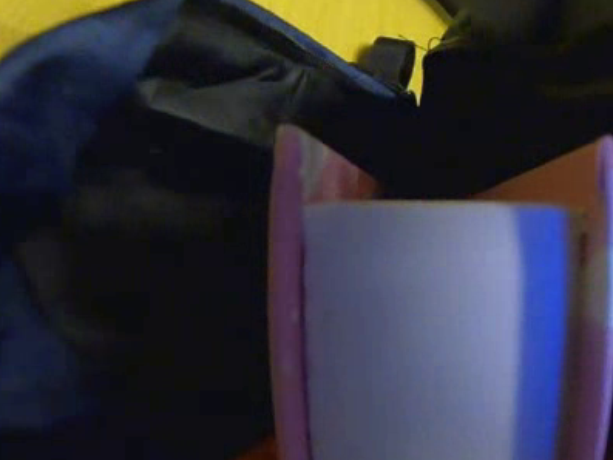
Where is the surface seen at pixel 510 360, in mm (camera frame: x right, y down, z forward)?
(22, 17, 50)

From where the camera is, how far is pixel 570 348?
4.8 cm

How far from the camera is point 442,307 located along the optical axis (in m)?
0.051

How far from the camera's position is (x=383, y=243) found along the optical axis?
2.05 inches

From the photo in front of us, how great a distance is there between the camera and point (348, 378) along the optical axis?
5.4 centimetres

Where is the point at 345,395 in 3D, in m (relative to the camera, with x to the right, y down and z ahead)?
(0.003, 0.021, 0.054)

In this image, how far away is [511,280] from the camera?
49 millimetres

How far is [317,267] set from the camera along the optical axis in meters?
0.054

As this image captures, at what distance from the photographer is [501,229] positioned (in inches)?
1.92

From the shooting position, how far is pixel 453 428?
5.1cm

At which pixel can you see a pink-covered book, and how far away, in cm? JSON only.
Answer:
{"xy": [430, 366], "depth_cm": 5.2}
